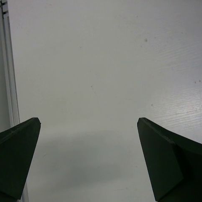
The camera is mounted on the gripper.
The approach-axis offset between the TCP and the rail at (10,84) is 21.5 cm.
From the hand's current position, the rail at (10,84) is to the left.
